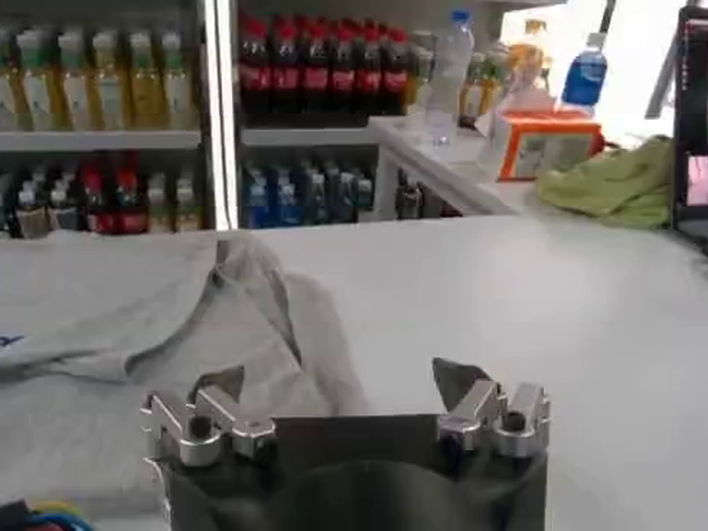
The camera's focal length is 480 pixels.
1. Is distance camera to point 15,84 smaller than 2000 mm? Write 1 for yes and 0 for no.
1
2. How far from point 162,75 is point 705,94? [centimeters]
The distance is about 101.2 cm.
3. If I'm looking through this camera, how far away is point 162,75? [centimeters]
I'd estimate 107.3 cm.
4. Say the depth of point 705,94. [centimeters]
Looks like 57.2 cm.
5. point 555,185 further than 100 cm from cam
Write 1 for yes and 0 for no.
0
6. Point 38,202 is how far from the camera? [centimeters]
I'd estimate 108.0 cm.
